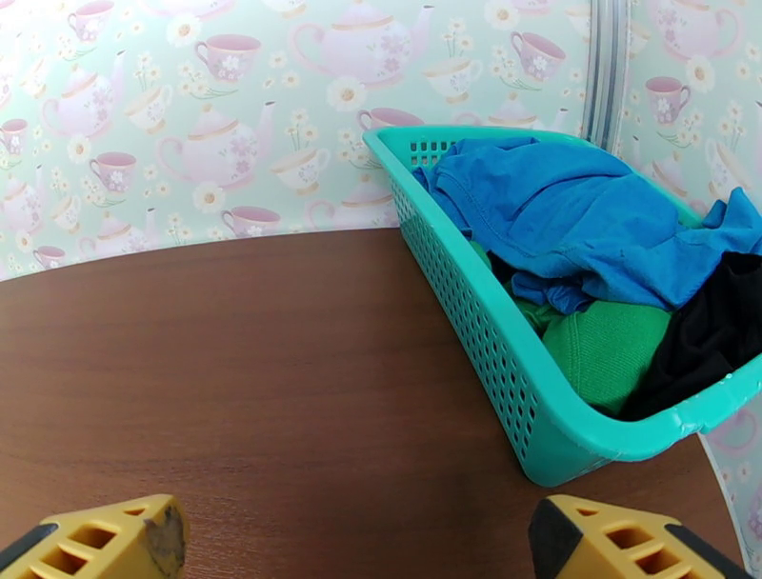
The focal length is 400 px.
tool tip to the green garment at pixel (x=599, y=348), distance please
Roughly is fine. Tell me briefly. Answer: 0.15 m, roughly.
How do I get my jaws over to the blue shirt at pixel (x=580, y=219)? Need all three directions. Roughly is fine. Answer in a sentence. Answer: Move the gripper 0.13 m to the right, 0.04 m up and 0.17 m forward.
